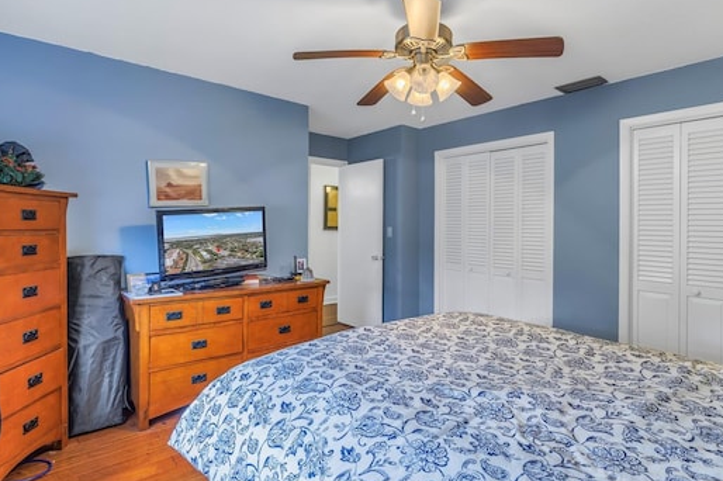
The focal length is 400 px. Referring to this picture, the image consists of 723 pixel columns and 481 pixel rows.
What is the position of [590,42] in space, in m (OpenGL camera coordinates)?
(1.39, 1.20, -2.42)

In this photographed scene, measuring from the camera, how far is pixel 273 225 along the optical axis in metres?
3.62

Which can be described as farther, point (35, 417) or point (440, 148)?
point (440, 148)

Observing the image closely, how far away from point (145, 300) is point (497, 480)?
7.65 feet

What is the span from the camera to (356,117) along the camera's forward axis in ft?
13.4

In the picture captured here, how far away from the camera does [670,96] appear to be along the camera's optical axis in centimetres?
277

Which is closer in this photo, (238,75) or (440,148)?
(238,75)

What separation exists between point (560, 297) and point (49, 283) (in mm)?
3564

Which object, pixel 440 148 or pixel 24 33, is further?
pixel 440 148

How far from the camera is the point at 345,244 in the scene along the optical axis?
5149 millimetres

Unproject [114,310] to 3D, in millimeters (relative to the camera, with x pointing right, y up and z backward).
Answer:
(-1593, -457, -2691)

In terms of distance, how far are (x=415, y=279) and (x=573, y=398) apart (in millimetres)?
3357

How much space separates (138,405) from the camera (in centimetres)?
257

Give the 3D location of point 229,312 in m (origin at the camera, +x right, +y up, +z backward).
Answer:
(-0.91, -0.51, -2.86)

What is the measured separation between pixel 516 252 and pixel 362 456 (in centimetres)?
310

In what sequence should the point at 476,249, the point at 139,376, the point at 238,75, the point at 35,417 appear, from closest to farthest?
the point at 35,417, the point at 139,376, the point at 238,75, the point at 476,249

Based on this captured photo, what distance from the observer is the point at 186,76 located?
314cm

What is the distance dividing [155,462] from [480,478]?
6.82 feet

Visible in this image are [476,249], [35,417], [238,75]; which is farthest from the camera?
[476,249]

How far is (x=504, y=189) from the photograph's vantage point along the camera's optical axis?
379cm

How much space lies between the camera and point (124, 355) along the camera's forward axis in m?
2.70

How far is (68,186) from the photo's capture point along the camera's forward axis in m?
2.71

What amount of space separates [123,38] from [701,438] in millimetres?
3282
